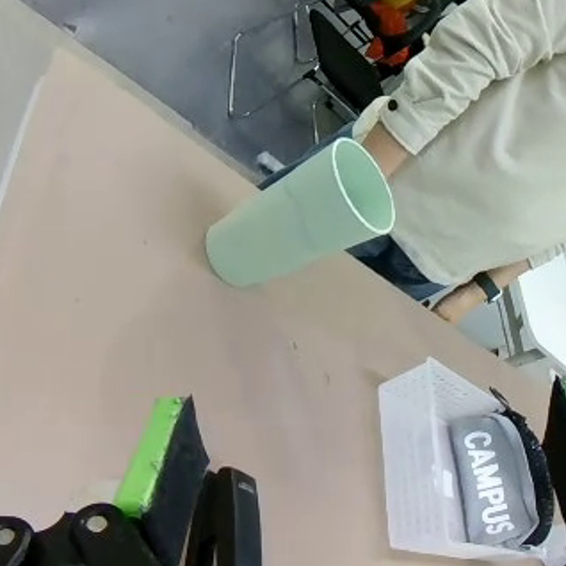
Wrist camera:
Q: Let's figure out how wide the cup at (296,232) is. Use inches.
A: Approx. 2.9 in
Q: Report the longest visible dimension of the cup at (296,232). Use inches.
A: Approx. 6.8 in
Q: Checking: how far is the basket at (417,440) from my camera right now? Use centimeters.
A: Approx. 65.0 cm
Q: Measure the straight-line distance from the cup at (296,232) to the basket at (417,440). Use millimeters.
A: Approx. 284 mm
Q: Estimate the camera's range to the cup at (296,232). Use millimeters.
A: Approx. 530 mm
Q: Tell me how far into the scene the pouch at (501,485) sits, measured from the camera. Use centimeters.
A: Approx. 77.6 cm
